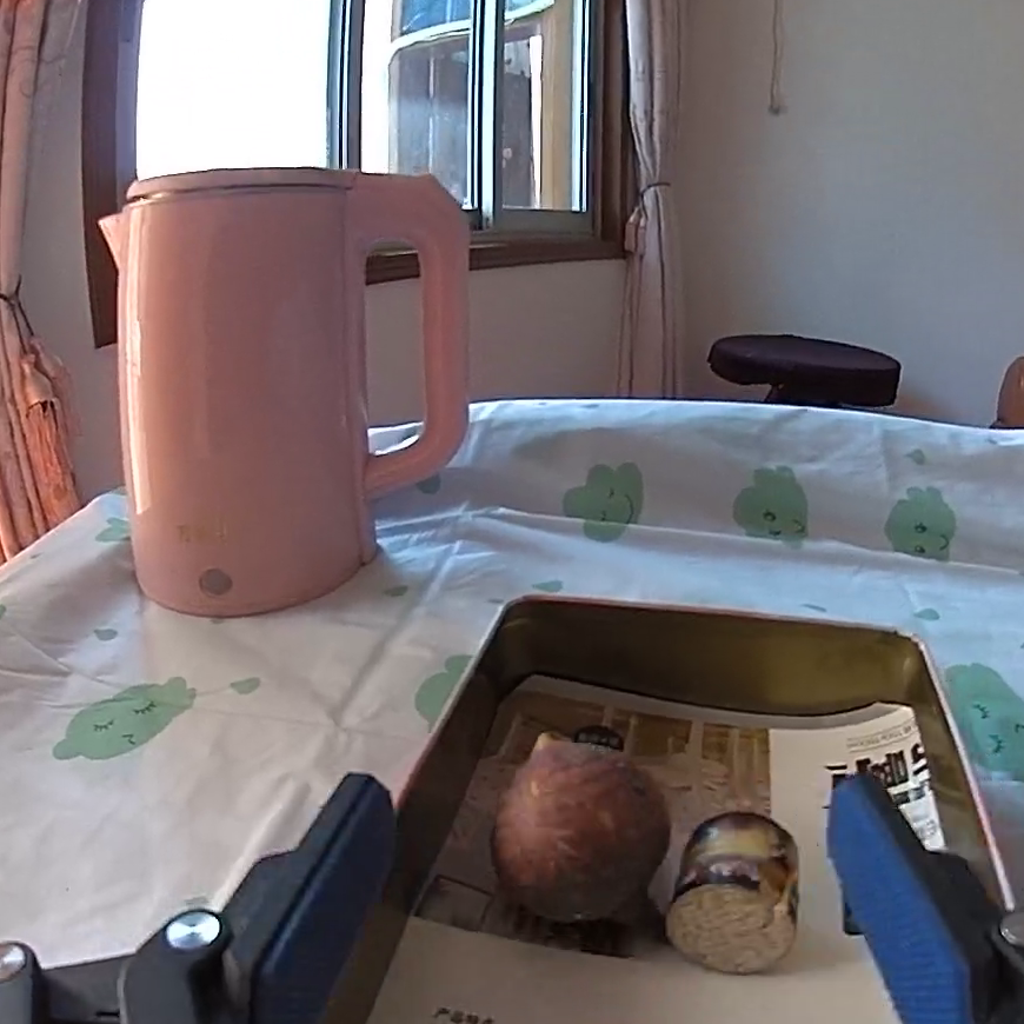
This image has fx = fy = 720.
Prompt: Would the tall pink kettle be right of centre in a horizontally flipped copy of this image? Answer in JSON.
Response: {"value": "yes"}

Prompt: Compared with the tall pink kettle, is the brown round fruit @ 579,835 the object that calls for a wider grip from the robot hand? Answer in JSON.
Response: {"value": "no"}

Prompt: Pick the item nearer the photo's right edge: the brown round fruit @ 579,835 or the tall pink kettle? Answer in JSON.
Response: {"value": "the brown round fruit"}

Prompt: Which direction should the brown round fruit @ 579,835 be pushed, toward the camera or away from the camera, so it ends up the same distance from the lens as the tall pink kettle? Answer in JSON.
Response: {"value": "away from the camera"}

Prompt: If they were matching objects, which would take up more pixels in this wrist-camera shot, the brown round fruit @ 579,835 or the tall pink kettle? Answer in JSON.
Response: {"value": "the brown round fruit"}

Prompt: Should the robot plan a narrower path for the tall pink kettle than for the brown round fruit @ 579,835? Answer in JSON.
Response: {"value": "no"}

